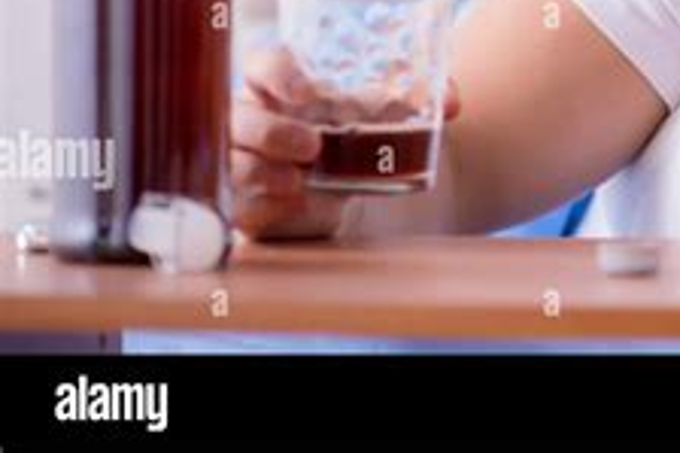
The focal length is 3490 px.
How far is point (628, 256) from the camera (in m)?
1.622
